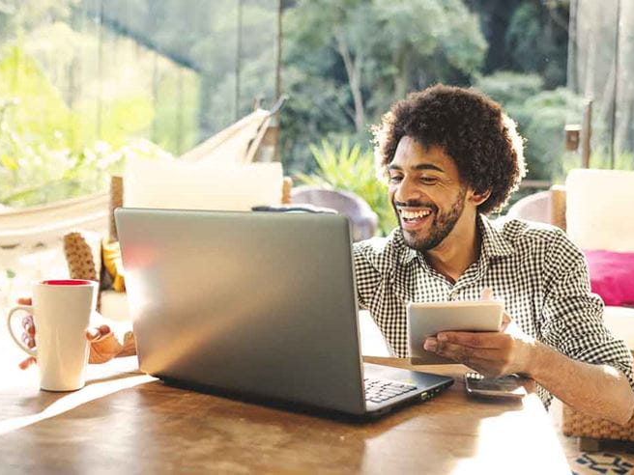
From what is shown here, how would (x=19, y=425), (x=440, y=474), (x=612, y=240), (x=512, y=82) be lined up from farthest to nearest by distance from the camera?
(x=512, y=82) > (x=612, y=240) > (x=19, y=425) > (x=440, y=474)

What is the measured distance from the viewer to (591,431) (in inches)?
86.9

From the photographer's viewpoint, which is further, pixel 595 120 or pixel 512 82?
pixel 512 82

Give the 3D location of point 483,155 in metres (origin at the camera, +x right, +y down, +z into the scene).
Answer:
(0.29, -0.14, 1.41)

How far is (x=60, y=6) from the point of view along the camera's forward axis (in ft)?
12.7

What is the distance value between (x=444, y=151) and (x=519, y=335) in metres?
0.51

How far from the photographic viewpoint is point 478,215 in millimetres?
1393

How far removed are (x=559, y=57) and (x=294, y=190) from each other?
5851 millimetres

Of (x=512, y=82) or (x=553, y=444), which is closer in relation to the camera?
(x=553, y=444)

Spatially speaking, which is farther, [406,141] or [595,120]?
[595,120]

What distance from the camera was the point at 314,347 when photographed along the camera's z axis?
738mm

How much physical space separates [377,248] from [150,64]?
3.43m

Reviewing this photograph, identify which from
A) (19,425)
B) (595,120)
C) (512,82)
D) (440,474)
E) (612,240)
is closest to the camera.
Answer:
(440,474)

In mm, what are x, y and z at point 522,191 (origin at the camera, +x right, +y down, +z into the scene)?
(1963, -439, 7702)

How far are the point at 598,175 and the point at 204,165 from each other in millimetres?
1356

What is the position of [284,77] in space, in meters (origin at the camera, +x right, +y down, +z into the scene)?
(-0.36, -1.79, 8.96)

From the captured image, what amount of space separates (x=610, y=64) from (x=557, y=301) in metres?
3.93

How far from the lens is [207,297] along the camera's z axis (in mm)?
800

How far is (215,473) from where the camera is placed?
0.61 m

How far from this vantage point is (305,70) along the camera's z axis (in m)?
8.95

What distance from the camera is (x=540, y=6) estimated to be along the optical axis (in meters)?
8.49

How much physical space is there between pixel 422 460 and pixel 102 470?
25 centimetres

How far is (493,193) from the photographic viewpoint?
1.46 metres
